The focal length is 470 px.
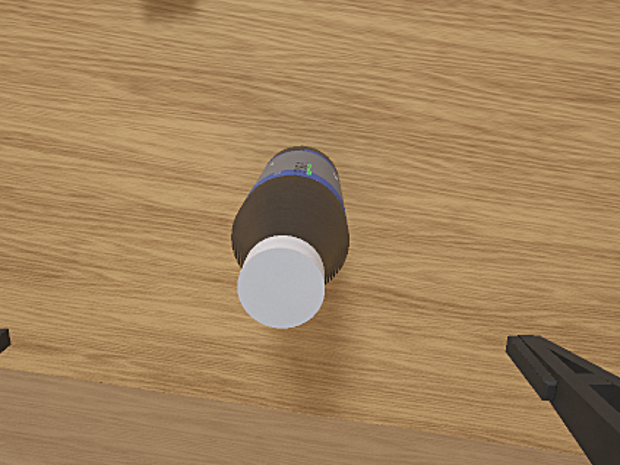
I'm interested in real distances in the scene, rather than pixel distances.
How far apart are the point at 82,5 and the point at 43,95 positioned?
64 millimetres

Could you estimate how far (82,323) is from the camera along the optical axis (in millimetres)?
355

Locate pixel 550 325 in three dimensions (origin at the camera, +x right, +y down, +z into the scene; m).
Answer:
(0.173, 0.067, 0.347)

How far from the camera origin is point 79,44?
11.51 inches

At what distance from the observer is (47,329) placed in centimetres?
35.8

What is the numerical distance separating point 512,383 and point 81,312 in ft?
1.080

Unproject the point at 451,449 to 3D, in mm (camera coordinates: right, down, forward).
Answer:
(430, 663, 1472)

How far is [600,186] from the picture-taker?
0.314 m

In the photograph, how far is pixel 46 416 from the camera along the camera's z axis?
1470mm

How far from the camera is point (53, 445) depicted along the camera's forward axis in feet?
4.937

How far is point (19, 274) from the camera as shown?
34.3cm

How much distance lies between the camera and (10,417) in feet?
4.840

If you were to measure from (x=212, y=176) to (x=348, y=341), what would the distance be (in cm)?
15.7

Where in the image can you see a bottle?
[282,261]
